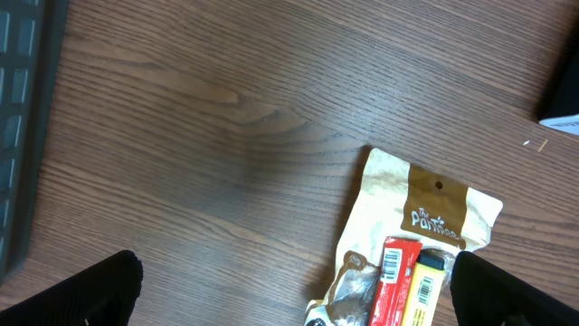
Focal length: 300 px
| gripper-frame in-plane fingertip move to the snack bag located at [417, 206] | 11.5 cm to the right, 7.8 cm down |
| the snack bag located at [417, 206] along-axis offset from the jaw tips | 14.9 cm |
